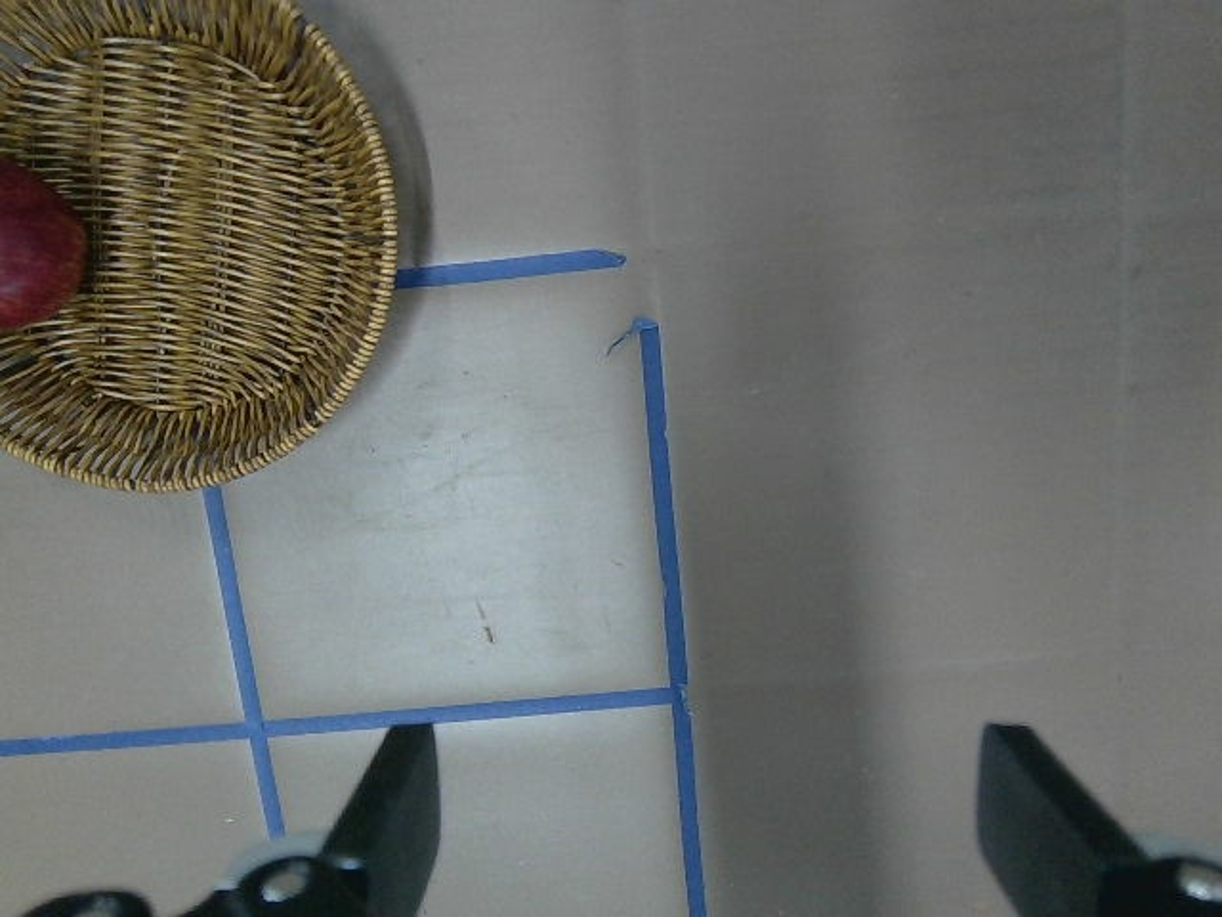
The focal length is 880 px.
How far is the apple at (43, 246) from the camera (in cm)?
39.2
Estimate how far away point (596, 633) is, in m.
0.479
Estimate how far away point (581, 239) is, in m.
0.441
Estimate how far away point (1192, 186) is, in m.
0.434
